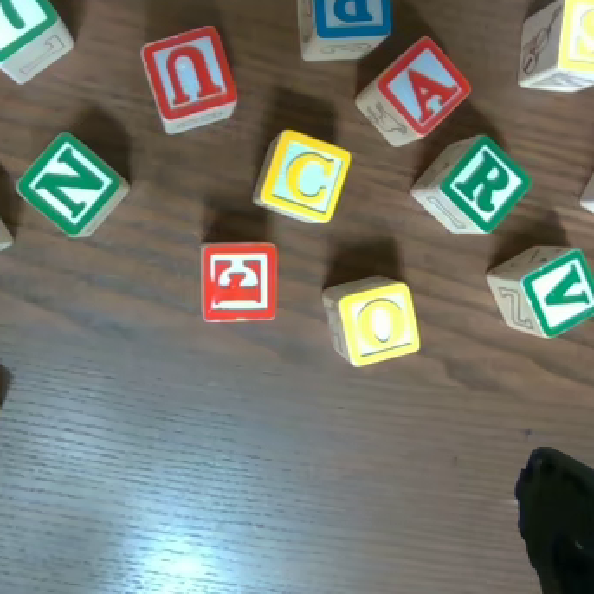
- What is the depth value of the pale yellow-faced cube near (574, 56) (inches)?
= 8.9
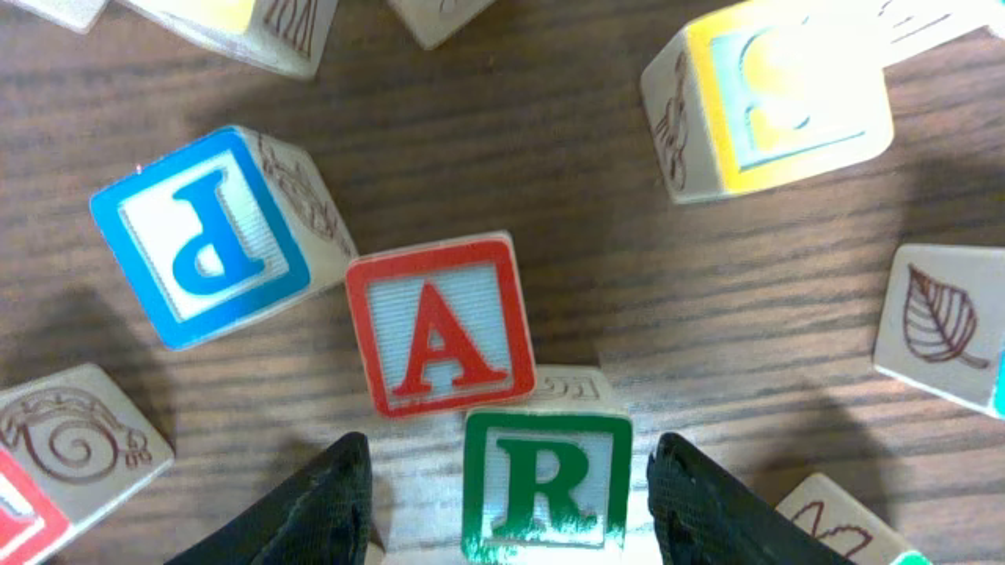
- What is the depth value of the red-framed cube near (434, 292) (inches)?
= 3.4
